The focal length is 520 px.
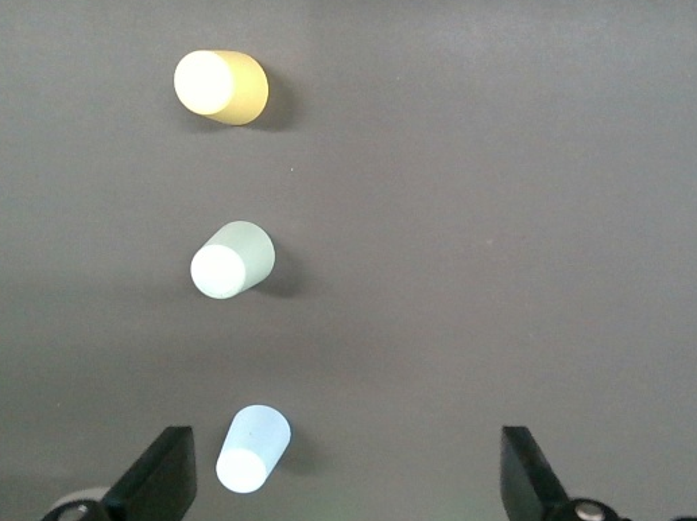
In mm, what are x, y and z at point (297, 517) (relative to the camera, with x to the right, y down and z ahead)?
(-68, 343, 694)

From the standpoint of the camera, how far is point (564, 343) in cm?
59.6

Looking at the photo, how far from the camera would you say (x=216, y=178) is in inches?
23.21

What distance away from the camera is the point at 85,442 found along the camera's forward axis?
69.5 centimetres

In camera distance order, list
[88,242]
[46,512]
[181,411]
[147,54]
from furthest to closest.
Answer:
[46,512], [181,411], [88,242], [147,54]

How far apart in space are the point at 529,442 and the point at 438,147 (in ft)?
1.499

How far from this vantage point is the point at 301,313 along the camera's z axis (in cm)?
62.0

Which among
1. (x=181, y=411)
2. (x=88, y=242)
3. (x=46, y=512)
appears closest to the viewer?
(x=88, y=242)

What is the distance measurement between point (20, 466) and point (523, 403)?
0.668 meters

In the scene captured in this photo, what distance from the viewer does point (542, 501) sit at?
0.111 metres

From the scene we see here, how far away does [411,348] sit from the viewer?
0.617 meters

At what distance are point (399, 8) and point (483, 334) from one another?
0.366 metres

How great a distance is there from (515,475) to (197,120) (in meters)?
0.533

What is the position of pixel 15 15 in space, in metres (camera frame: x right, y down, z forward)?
(-0.354, -0.261, 0.567)

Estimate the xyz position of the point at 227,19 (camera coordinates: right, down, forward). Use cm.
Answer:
(-12.6, -25.1, 54.5)

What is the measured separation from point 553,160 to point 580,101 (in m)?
0.065

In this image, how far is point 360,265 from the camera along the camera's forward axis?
0.598 metres

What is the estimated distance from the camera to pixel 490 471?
25.48 inches

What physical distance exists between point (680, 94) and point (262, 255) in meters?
0.468

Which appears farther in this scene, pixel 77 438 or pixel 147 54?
pixel 77 438

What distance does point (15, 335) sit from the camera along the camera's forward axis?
2.182 feet

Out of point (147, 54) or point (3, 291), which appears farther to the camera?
point (3, 291)

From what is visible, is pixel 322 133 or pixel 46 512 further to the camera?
pixel 46 512
